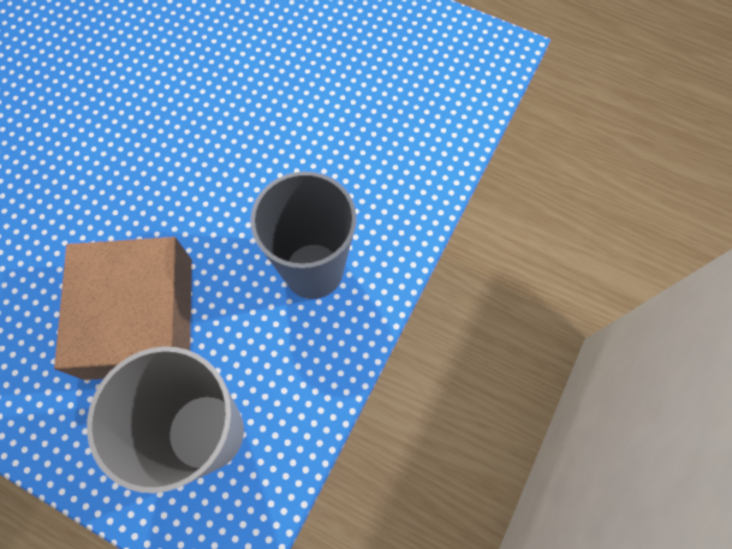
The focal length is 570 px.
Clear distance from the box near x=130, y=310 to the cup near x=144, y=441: 0.6 inches
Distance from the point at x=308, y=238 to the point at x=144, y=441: 8.0 inches
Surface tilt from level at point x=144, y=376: 83 degrees
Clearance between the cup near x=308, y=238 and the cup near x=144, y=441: 3.1 inches
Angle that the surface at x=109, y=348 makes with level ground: 0 degrees
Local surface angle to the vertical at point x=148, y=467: 7 degrees
